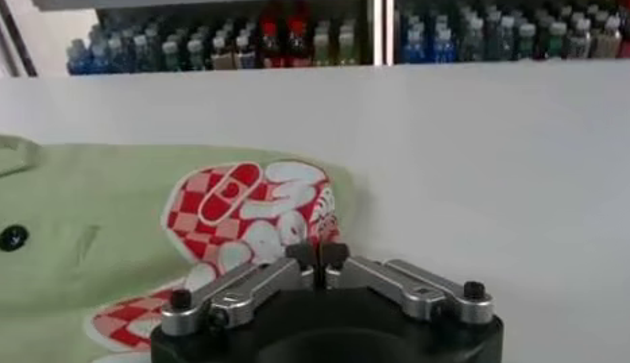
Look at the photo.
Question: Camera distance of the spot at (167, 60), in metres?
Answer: 1.33 metres

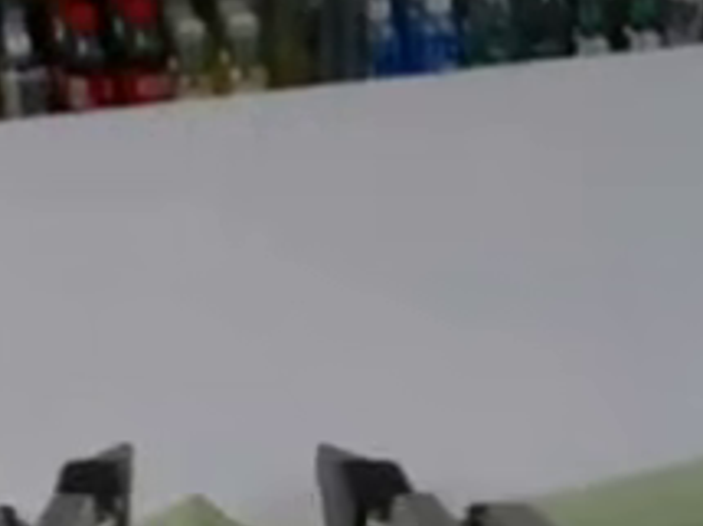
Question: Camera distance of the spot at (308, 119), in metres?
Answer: 0.56 metres

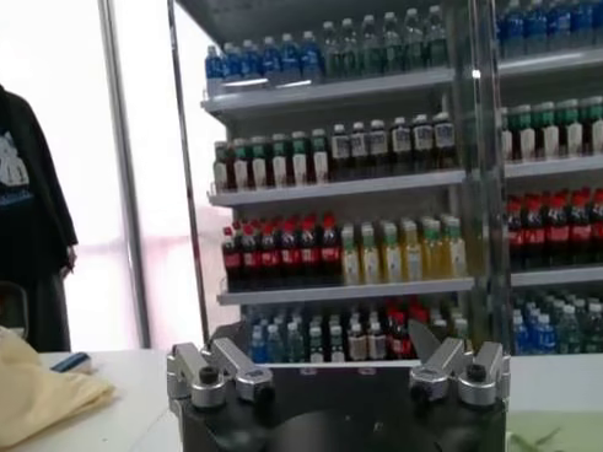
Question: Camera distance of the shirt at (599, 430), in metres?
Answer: 0.38 metres

